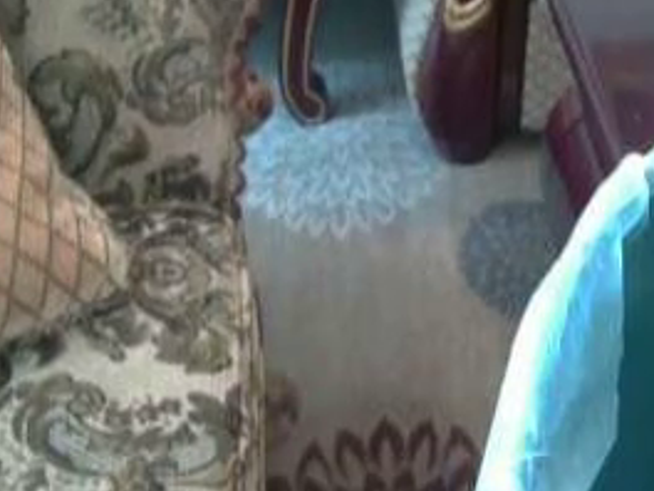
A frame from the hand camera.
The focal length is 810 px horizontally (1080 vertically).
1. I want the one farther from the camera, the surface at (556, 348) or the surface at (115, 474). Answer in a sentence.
Of the surface at (556, 348) and the surface at (115, 474), the more remote from the camera is the surface at (115, 474).
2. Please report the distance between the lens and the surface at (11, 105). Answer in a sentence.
The distance from the camera to the surface at (11, 105) is 711 mm.
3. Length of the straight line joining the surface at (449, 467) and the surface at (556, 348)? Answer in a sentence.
In the real scene, the surface at (449, 467) and the surface at (556, 348) are separated by 1001 mm, point to point.
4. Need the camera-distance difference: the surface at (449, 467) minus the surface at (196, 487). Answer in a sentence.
The depth of the surface at (449, 467) exceeds that of the surface at (196, 487) by 503 mm.
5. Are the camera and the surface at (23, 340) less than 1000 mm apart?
Yes
